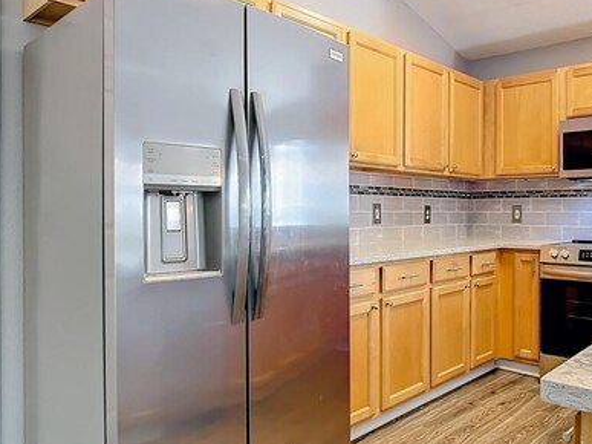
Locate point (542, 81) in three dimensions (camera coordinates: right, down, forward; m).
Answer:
(1.75, -1.00, 3.59)

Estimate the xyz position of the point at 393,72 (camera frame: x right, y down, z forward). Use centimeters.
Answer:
(59, -89, 312)

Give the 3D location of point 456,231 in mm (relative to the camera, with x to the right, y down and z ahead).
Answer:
(1308, 81, 4179)

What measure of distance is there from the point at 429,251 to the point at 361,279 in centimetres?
64

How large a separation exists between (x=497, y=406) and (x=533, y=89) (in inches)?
86.7

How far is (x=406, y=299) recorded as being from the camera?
2823mm

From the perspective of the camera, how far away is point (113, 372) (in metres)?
1.54

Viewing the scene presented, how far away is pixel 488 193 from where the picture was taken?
4246mm

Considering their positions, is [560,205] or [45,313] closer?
[45,313]

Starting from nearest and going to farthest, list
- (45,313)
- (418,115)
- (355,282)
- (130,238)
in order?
(130,238) < (45,313) < (355,282) < (418,115)

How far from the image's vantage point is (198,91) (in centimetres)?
169

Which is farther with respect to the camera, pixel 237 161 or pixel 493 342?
pixel 493 342

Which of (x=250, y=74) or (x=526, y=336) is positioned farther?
(x=526, y=336)

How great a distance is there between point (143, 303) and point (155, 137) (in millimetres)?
483

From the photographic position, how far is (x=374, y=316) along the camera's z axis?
104 inches

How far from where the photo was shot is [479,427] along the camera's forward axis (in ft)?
8.84

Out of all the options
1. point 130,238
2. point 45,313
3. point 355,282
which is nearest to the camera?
point 130,238

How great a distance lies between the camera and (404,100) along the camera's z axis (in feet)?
10.4

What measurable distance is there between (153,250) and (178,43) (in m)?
0.63

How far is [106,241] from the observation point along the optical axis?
1.57 meters

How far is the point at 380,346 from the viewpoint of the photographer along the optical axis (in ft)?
8.82

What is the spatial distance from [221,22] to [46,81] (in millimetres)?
670

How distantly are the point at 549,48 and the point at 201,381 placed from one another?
361cm
